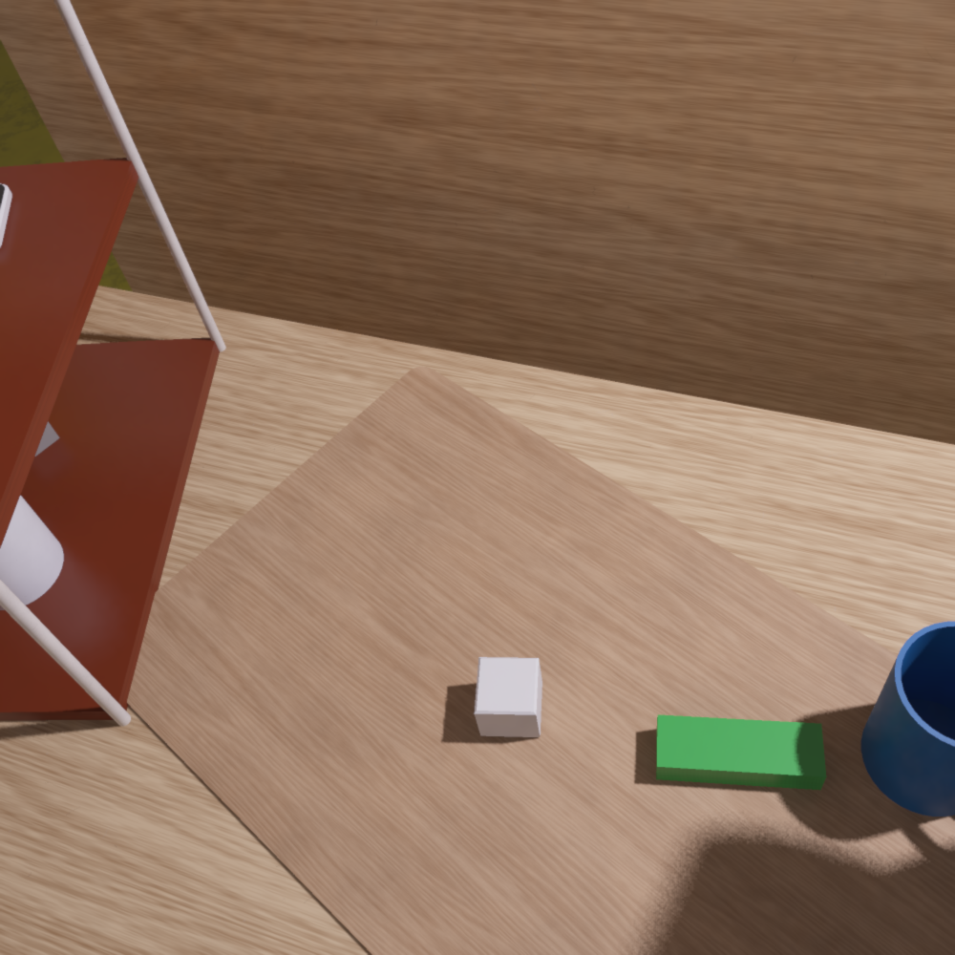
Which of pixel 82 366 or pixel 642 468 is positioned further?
pixel 82 366

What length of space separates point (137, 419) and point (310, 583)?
0.223 meters

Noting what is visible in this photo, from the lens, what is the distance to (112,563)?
0.754 meters

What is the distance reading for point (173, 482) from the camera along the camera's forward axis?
0.793 metres

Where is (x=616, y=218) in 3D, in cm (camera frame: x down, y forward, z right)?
(-22.8, 90.7, 12.2)

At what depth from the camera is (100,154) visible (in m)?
1.075

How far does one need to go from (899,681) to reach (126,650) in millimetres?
493

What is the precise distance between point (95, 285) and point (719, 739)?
488 mm

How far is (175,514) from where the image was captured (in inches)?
31.00

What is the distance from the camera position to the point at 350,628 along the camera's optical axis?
71.1cm

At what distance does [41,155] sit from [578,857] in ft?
8.688

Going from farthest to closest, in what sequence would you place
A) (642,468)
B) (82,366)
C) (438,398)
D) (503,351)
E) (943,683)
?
(503,351) > (82,366) > (438,398) > (642,468) > (943,683)

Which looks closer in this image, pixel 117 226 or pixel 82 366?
pixel 117 226

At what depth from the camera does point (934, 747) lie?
1.735ft

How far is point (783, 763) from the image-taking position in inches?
23.61

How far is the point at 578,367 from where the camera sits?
42.66 inches

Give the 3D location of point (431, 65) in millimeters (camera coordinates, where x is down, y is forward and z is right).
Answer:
(-338, 846, -38)
